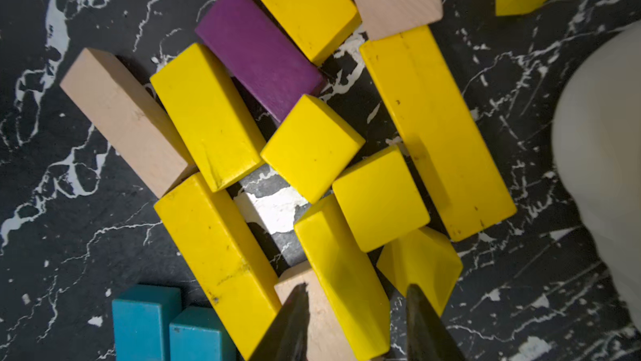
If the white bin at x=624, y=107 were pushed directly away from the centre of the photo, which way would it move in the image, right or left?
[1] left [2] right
2
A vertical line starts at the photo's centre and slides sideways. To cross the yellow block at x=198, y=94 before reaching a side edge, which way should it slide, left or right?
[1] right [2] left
2
